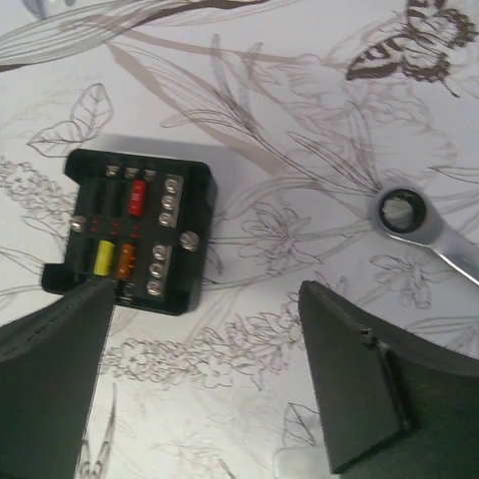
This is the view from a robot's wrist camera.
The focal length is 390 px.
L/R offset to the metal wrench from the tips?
right: 137 mm
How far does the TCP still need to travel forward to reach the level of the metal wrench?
~56 mm
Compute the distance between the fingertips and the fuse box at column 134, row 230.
~89 mm
